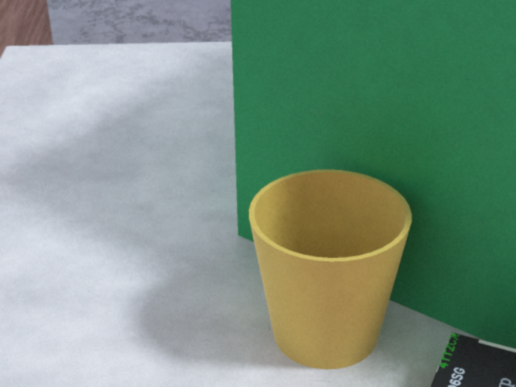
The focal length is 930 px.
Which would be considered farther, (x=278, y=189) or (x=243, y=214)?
(x=243, y=214)

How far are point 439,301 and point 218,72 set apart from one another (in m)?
0.39

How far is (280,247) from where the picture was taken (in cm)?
49.4

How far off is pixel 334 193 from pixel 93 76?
0.39 meters

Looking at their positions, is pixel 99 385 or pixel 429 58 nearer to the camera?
pixel 429 58

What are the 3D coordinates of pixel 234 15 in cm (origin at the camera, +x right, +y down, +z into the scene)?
(-1.4, -10.8, 56.5)

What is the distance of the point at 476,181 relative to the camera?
513 mm

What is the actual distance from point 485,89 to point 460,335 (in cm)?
14.0

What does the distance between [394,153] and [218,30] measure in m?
2.76

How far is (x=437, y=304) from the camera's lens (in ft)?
1.88

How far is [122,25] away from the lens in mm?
3287

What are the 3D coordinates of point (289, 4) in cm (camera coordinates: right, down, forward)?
(1.8, -10.9, 53.5)

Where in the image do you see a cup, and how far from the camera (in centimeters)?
(323, 291), 49.9 centimeters

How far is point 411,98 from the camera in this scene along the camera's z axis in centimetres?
51.4

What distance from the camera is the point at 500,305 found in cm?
54.3

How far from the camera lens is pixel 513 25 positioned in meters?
0.46

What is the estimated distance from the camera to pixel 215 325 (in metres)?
0.58

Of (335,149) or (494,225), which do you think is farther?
(335,149)
